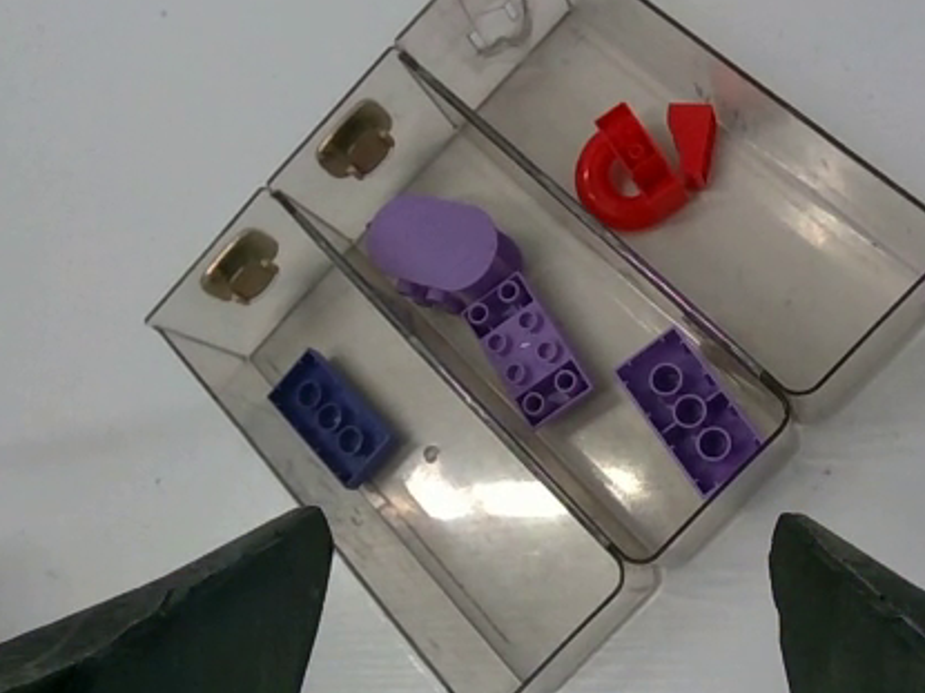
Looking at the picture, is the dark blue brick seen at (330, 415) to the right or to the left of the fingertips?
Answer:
left
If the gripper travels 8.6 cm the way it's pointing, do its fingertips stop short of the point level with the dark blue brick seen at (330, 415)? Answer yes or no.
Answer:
yes
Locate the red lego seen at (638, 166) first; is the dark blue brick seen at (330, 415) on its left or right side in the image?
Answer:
left
